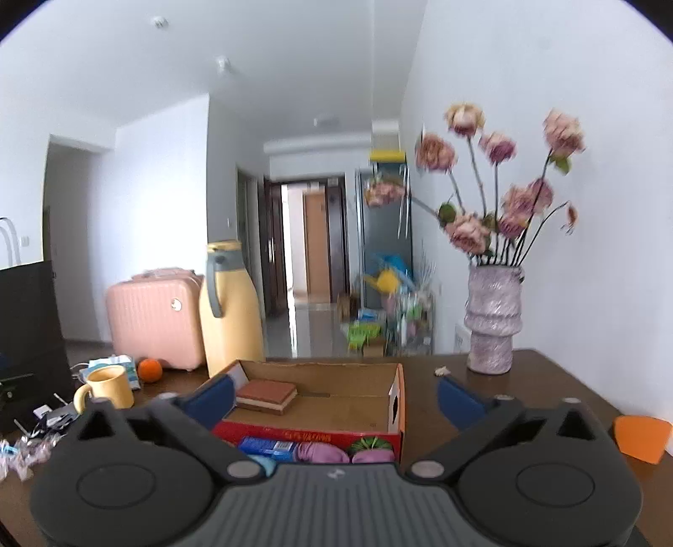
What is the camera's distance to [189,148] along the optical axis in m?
2.619

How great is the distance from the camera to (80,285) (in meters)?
3.002

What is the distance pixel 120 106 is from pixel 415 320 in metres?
3.571

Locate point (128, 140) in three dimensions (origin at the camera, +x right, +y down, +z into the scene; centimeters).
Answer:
(-241.1, -187.5, 263.0)

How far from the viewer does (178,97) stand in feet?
7.830

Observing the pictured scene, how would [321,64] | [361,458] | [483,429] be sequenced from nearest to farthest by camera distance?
[483,429] → [361,458] → [321,64]

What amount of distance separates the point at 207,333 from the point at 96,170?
3.769 m

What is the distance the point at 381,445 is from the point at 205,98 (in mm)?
3454

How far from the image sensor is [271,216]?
4.506 meters

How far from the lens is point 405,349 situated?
7.458 ft

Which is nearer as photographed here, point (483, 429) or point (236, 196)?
point (483, 429)

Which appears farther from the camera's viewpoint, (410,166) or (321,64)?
(410,166)

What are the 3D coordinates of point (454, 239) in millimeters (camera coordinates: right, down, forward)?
(194, -107, 491)

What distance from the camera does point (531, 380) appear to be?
22.43 inches

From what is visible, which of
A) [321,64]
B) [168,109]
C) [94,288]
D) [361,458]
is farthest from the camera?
[94,288]

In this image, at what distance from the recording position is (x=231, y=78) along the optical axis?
7.411 ft

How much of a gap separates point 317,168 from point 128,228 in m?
2.988

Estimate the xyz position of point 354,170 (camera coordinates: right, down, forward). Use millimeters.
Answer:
(258, -2081, 4583)

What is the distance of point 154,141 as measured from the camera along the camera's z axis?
2617 mm

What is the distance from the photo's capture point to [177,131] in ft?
8.492

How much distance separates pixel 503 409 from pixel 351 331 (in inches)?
114.55

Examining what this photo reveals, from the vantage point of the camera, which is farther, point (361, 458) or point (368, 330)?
point (368, 330)

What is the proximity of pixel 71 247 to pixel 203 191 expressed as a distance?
2185mm
